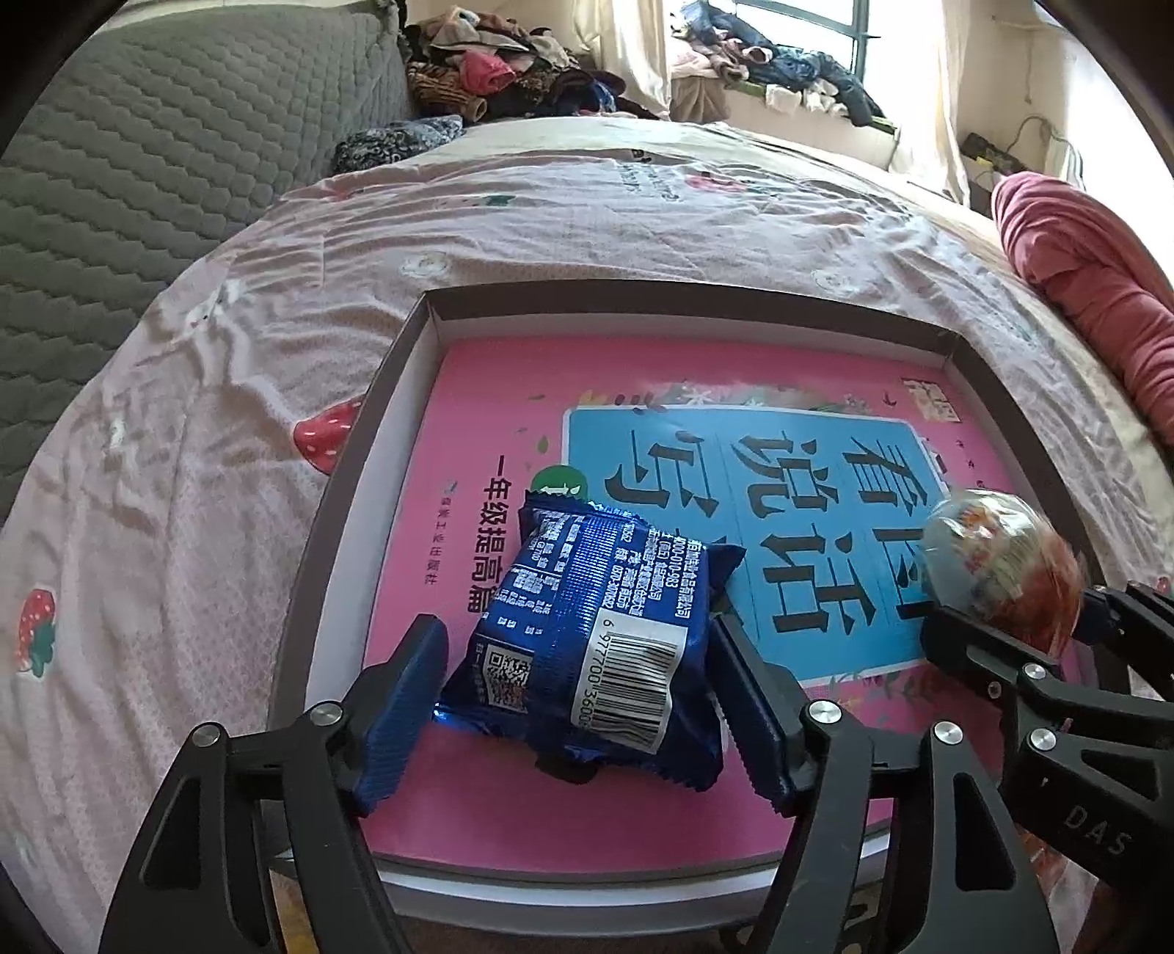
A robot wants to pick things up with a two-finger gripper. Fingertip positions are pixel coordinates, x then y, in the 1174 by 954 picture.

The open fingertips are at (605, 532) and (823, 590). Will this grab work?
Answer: No

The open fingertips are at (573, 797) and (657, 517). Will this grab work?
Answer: Yes

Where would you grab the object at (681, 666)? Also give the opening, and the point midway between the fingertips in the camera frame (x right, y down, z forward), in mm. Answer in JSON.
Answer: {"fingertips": [[470, 597], [729, 660]], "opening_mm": 76, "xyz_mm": [5, 36, 121]}

